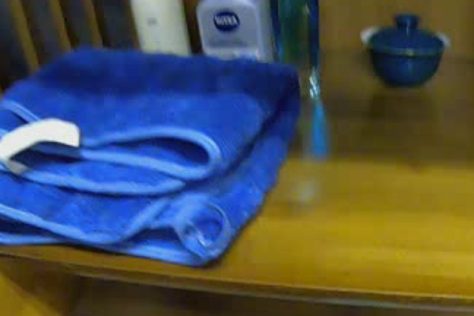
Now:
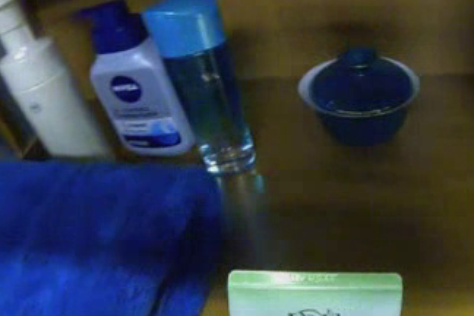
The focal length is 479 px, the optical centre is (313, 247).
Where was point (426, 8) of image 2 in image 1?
[456, 0]
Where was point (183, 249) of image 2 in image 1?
[283, 105]
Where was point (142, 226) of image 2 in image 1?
[254, 84]
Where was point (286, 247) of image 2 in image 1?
[348, 136]
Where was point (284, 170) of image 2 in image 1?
[340, 100]
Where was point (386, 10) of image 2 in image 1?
[426, 0]
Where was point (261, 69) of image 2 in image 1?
[319, 40]
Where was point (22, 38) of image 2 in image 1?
out of view
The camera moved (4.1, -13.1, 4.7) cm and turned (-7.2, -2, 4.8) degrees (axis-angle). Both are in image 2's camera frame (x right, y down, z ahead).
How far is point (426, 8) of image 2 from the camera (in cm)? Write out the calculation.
Same point in image 1: (456, 0)
Lens distortion: too large to triangulate
Depth by eye ≈ 30.3 cm
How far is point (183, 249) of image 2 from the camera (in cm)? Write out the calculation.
Same point in image 1: (283, 105)
Lens distortion: too large to triangulate
Depth by eye ≈ 22.9 cm
